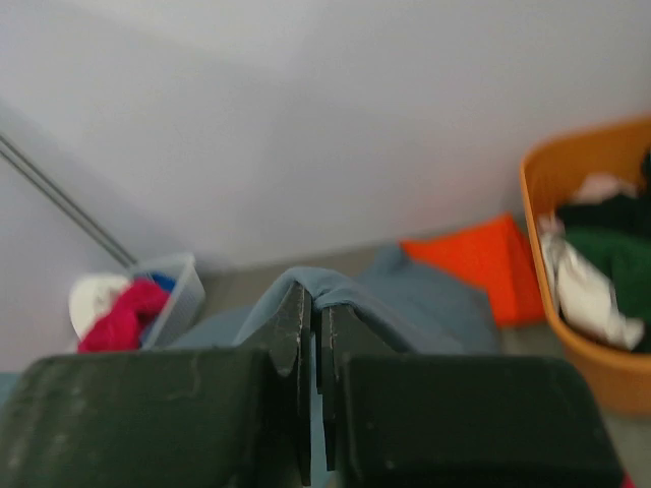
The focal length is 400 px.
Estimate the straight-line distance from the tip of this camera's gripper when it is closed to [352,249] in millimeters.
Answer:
722

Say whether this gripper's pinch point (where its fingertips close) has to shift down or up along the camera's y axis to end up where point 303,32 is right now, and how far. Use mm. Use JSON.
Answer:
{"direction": "up", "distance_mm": 323}

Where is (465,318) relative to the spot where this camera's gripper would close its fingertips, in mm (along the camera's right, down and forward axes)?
(201, 90, 420)

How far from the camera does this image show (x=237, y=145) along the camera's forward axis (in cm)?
73.5

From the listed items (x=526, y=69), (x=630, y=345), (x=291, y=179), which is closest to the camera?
(x=630, y=345)

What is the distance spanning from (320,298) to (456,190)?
2.158 feet

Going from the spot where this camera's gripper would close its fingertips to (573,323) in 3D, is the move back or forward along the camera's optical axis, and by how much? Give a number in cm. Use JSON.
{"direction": "forward", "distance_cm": 31.7}

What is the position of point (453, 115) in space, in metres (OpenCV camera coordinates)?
(0.197, -0.201, 0.621)

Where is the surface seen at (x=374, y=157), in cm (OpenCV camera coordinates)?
(8.4, -15.2, 70.1)

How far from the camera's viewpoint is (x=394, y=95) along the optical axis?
2.014 feet

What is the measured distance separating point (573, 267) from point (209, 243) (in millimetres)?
751

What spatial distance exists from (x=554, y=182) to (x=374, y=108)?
12.15 inches

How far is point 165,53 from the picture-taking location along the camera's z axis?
629 mm

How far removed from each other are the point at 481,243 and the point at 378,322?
61.4cm

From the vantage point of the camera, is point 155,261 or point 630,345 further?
point 155,261

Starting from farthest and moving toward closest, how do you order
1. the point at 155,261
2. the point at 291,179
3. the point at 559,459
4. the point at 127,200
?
the point at 155,261 > the point at 127,200 > the point at 291,179 > the point at 559,459

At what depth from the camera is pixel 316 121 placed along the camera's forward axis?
2.200 ft

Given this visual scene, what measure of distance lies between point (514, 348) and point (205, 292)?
0.71 m

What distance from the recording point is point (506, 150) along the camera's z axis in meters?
0.65

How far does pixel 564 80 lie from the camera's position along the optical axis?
556 millimetres

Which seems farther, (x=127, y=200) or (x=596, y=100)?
(x=127, y=200)

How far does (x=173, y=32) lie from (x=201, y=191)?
1.035 feet

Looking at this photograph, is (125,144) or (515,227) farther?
(125,144)

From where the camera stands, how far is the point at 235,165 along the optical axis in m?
0.77

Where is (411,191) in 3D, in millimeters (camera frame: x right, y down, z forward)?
(157, -96, 740)

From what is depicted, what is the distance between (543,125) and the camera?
607mm

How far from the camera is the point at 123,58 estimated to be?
25.48 inches
